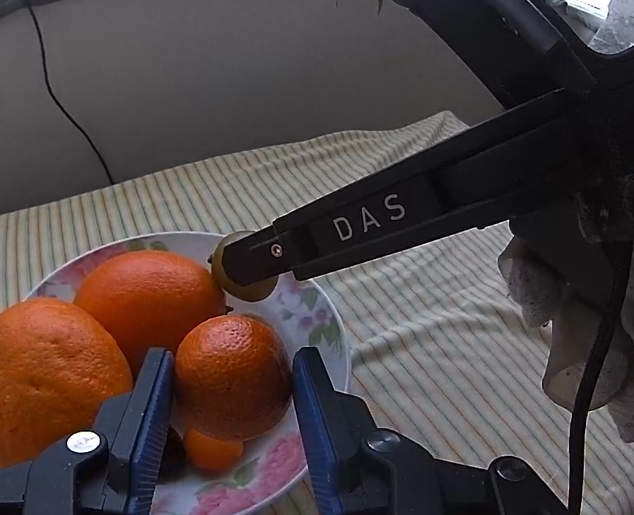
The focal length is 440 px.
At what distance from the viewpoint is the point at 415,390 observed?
0.23 m

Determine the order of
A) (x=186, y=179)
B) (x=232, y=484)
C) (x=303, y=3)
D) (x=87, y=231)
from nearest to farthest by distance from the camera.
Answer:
(x=232, y=484) → (x=87, y=231) → (x=186, y=179) → (x=303, y=3)

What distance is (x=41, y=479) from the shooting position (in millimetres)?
55

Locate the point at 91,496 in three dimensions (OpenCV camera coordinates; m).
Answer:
(-0.036, 0.042, 0.058)

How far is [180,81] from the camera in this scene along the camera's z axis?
449 mm

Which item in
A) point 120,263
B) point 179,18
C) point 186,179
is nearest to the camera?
point 120,263

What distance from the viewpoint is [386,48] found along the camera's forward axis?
1.883 ft

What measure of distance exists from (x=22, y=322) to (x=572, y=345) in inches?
6.98

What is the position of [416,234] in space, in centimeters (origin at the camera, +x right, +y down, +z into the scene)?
(2.2, -0.5, 9.3)

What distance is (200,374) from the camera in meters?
0.11

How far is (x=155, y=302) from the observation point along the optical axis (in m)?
0.17

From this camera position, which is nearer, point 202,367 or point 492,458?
point 202,367

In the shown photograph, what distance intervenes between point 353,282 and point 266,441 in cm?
13.3

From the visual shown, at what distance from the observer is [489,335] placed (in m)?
0.26

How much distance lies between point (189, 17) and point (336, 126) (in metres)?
0.27

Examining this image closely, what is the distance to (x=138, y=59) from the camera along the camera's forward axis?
16.00 inches

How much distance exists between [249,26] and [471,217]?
460 millimetres

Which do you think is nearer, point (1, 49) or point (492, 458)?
point (492, 458)

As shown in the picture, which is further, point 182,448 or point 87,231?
point 87,231

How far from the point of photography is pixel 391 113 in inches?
25.85

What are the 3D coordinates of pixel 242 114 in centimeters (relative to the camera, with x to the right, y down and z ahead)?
(-8.9, -17.9, 52.0)

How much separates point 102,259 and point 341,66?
0.44 meters

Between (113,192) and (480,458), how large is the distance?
32.8 cm
